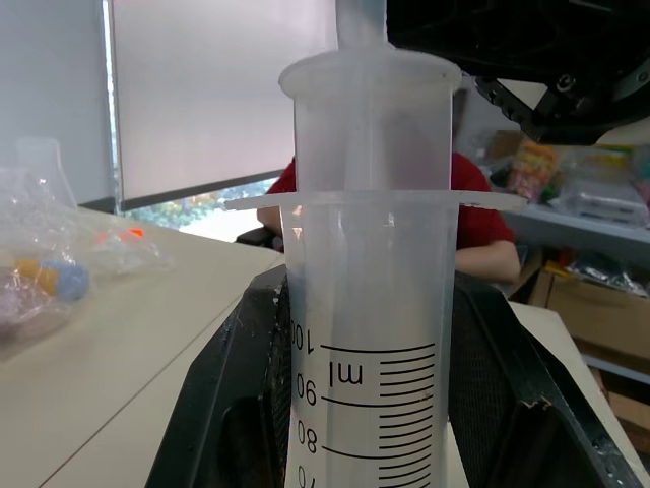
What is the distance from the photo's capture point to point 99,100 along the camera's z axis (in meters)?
0.820

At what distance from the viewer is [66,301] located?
336 mm

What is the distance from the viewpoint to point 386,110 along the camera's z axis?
0.075 metres

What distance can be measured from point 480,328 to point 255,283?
0.046m

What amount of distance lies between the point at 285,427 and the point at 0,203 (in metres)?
0.473

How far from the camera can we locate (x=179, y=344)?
372mm

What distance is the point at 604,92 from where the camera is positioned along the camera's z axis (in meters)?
0.102

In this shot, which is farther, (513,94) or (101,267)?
(101,267)

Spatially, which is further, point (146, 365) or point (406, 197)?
point (146, 365)

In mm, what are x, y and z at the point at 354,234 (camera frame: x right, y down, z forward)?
(6, -2, 73)

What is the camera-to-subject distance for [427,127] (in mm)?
78

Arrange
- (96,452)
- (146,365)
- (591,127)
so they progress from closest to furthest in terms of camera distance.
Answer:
(591,127), (96,452), (146,365)

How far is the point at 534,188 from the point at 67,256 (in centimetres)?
139.6

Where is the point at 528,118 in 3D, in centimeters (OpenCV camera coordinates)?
(6.3, -4.0, 12.1)

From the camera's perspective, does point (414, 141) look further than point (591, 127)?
No

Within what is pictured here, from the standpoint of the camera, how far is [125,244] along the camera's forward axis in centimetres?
45.6

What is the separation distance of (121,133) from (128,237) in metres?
0.527

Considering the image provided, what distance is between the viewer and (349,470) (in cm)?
8.1

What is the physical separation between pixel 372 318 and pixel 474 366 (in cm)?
2.0

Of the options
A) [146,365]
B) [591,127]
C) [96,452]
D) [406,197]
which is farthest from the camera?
[146,365]

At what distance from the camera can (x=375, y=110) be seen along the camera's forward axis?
2.94 inches

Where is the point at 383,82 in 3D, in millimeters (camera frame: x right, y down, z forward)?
(11, -31, 73)
